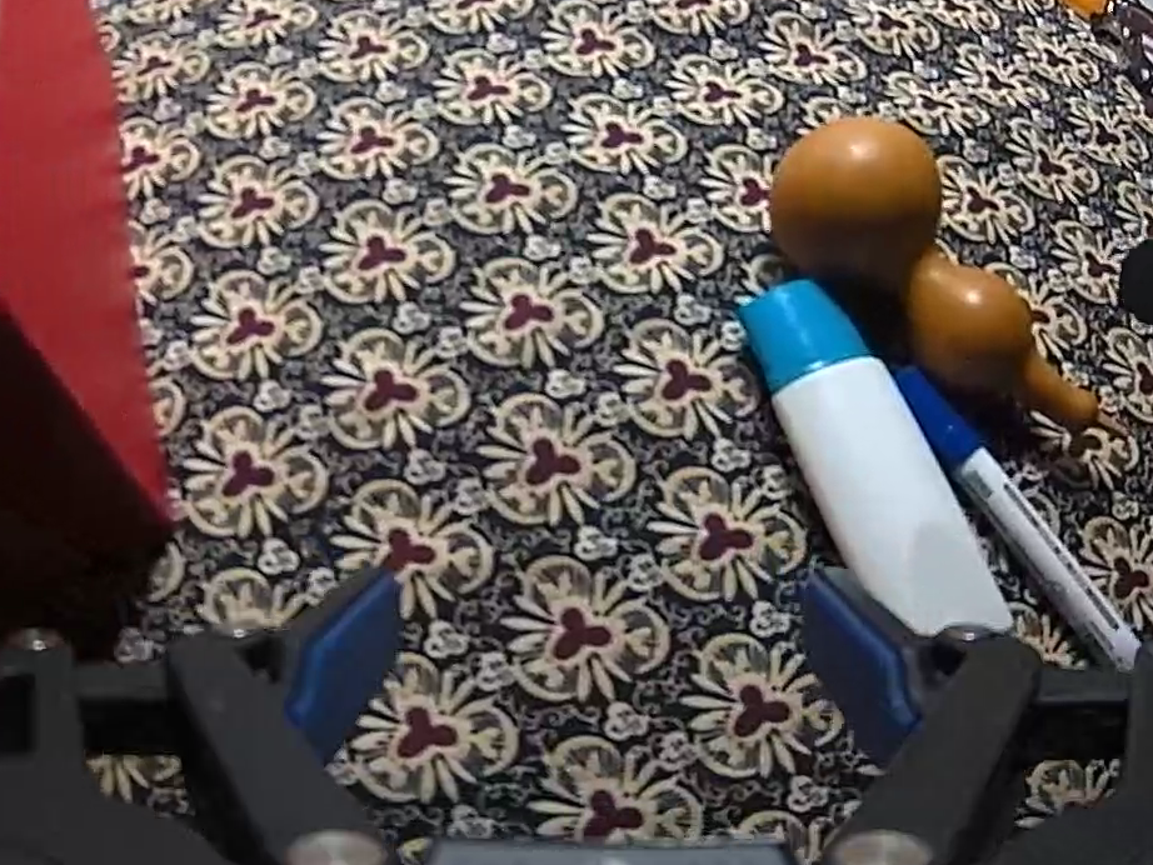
> Depth estimate for the blue marker, please. Tell me briefly.
The camera is 268 mm from the blue marker.
> How wide is the blue cap at [795, 326] from the gripper's point of view? Tell me briefly.
Something like 31 mm.
> depth of the blue cap at [795, 326]
Tell me briefly.
Roughly 271 mm from the viewpoint.
